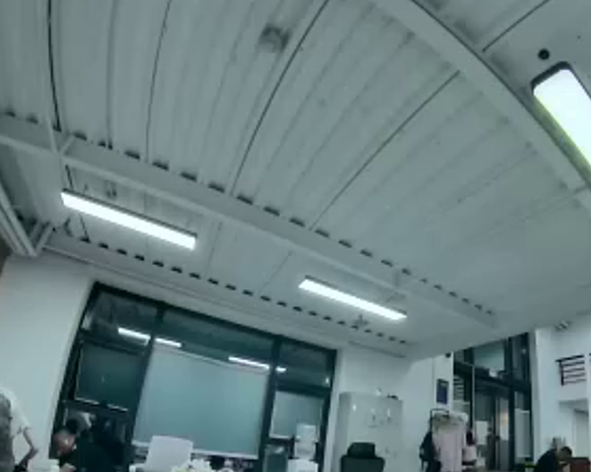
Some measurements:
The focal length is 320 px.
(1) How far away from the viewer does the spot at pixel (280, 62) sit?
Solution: It's 5.9 ft away.
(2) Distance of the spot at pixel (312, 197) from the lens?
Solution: I'd estimate 8.6 ft.
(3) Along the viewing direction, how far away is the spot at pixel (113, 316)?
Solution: Close to 13.5 ft.
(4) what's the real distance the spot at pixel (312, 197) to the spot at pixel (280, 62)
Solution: I'd say 3.5 ft.
